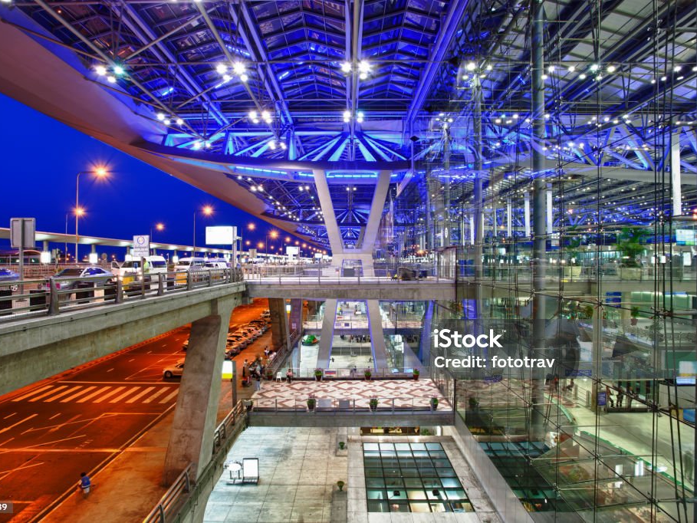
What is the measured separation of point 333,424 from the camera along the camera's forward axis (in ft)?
64.2

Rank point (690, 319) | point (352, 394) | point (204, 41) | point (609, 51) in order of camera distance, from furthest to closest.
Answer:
point (352, 394)
point (204, 41)
point (609, 51)
point (690, 319)

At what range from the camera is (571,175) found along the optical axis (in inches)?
476

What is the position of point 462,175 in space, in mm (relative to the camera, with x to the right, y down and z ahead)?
(6115, -4617, 20029)

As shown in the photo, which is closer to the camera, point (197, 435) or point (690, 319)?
point (690, 319)

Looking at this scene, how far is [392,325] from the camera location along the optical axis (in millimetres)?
45071

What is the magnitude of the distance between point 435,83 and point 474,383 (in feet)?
55.3

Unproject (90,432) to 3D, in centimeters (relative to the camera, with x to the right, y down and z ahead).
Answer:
(-1261, 833, 1813)

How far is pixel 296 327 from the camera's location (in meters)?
45.9

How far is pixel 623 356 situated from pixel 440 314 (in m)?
15.4

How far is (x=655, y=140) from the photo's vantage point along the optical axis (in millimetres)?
7302

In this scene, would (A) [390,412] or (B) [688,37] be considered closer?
(B) [688,37]

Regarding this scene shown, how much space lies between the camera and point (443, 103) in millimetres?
23122

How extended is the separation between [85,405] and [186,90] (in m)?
19.9

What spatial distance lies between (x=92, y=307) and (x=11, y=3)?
1150cm

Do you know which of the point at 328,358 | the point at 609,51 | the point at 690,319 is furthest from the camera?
the point at 328,358

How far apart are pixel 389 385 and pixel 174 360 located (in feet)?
65.9

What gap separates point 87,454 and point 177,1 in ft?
59.0

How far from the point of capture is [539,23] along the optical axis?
12586 millimetres

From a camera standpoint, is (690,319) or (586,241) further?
(586,241)

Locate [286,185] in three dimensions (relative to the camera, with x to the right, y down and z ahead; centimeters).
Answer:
(-833, -1012, 4997)

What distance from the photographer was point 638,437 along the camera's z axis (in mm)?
9436

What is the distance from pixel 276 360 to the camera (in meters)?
31.8
